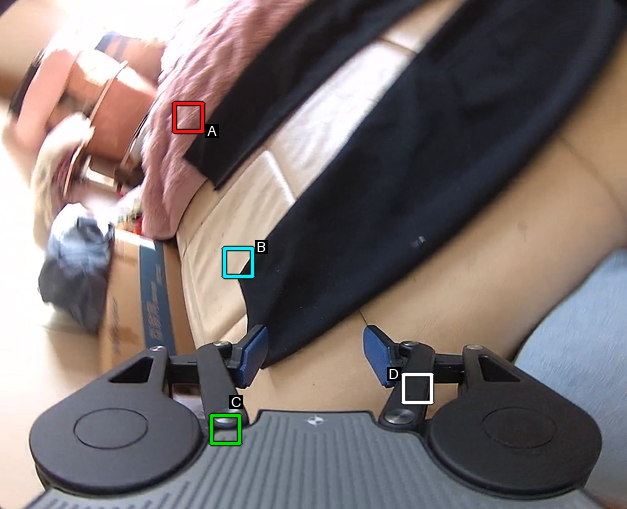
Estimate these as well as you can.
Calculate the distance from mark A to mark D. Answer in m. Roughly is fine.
Approximately 0.49 metres
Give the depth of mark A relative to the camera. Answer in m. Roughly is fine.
Approximately 0.41 metres
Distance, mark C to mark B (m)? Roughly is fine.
Approximately 0.28 metres
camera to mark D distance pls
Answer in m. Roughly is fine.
Approximately 0.07 metres
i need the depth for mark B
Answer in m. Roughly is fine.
Approximately 0.33 metres
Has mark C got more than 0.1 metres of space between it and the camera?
Nope
